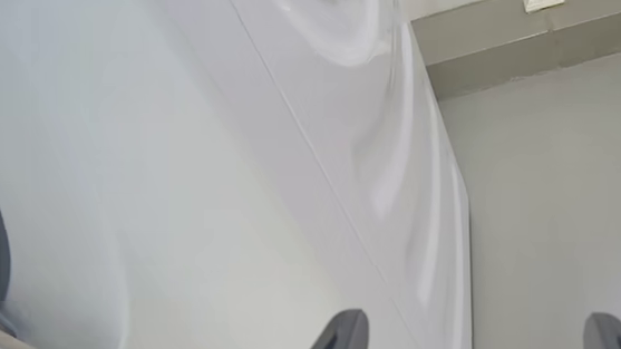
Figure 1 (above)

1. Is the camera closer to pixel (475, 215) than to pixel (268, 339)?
no
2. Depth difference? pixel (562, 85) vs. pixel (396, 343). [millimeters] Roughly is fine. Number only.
415
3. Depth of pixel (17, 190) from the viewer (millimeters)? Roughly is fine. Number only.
294
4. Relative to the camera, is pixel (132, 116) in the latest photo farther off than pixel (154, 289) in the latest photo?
no
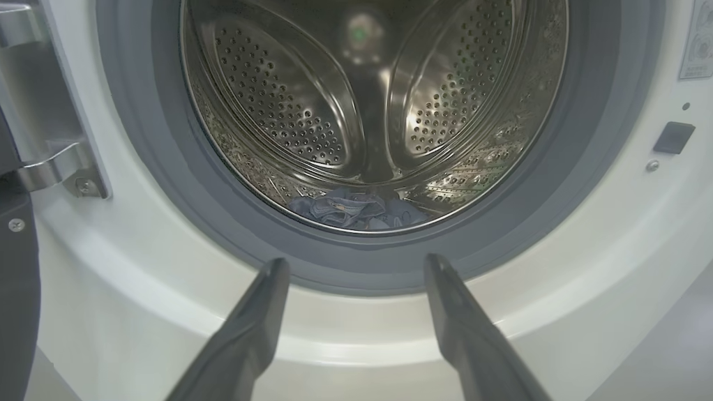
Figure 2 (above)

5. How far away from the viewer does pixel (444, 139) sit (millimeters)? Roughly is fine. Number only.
621
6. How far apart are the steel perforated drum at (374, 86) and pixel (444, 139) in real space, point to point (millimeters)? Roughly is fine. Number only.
165
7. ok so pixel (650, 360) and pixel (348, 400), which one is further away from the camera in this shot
pixel (650, 360)
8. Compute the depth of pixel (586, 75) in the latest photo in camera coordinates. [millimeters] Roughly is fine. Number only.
240
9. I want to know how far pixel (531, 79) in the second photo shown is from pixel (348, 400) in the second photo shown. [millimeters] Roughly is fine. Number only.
508
